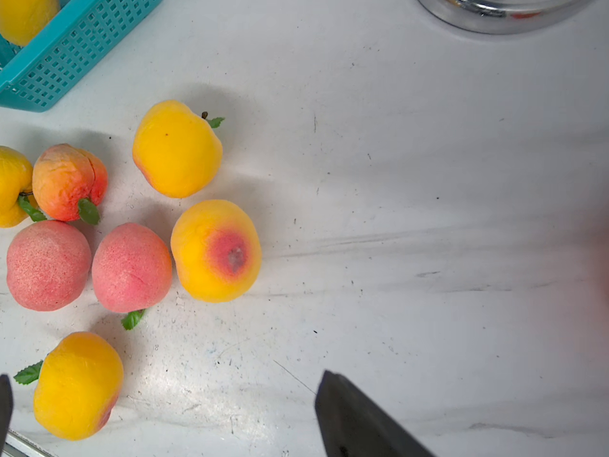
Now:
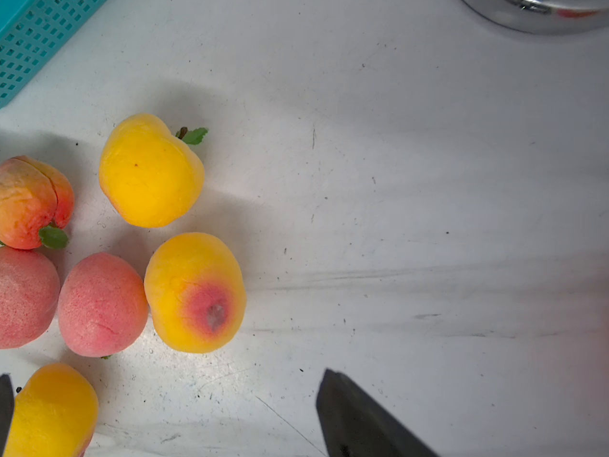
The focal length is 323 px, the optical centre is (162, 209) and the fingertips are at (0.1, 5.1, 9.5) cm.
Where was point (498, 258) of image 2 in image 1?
[485, 219]
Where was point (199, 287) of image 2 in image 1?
[221, 232]
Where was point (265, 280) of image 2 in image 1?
[278, 248]
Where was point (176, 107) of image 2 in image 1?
[196, 103]
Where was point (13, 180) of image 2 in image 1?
[59, 157]
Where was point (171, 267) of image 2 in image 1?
[196, 219]
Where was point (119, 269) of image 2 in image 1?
[148, 233]
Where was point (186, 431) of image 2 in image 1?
[206, 399]
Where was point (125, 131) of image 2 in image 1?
[157, 110]
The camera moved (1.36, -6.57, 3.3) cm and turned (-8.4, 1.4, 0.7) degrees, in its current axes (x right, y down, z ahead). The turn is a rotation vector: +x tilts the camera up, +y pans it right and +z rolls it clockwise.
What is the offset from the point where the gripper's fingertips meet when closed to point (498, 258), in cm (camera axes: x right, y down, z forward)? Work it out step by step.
Match in image 1: (485, 219)
Lens distortion: small
Without the rotation = (485, 219) rotated by (8.4, -1.4, -0.7) degrees = (472, 168)
Shift in y = 168 - 258 = -90 px
Pixels from centre = 168 - 209 = -41 px
Depth = (focal length * move down - pixels from centre * move ahead) / shift = (323 * (-6.57) - (-41) * 3.3) / (-90) = (-2122.11 - (-135.3)) / (-90) = -1986.81 / (-90) = 22.1 cm
Right of the camera: about 23.1 cm
Down from the camera: about 3.1 cm
Offset = (right, down, depth) - fingertips = (23.1, 3.1, 22.1) - (0.1, 5.1, 9.5) = (23.0, -2.0, 12.6) cm
Between the fingers? no
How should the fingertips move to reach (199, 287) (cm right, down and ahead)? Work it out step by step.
Match in image 1: (221, 232)
Lens distortion: small
Without the rotation = (221, 232) rotated by (8.4, -1.4, -0.7) degrees = (213, 184)
Shift in y = 184 - 287 = -103 px
Pixels from centre = 184 - 209 = -25 px
Depth = (focal length * move down - pixels from centre * move ahead) / shift = (323 * (-6.57) - (-25) * 3.3) / (-103) = (-2122.11 - (-82.5)) / (-103) = -2039.61 / (-103) = 19.8 cm
Right of the camera: about 2.3 cm
Down from the camera: about 4.4 cm
Offset = (right, down, depth) - fingertips = (2.3, 4.4, 19.8) - (0.1, 5.1, 9.5) = (2.2, -0.7, 10.3) cm
Between the fingers? no
